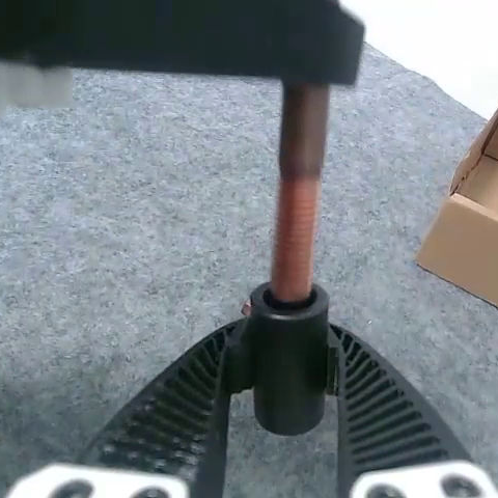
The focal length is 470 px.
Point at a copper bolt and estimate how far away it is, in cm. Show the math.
Position in the image: (303, 103)
Opposite edges: (291, 302), (307, 85)
Size in the image = sqrt((307 - 291)**2 + (302 - 85)**2) = 218 px
True size ~ 5.0 cm
Distance from the camera = focal length * true size / size in the image = 470 * 5.0 / 218 = 10.8 cm
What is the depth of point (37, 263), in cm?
28.3
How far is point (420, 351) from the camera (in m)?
0.295
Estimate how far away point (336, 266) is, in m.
0.329
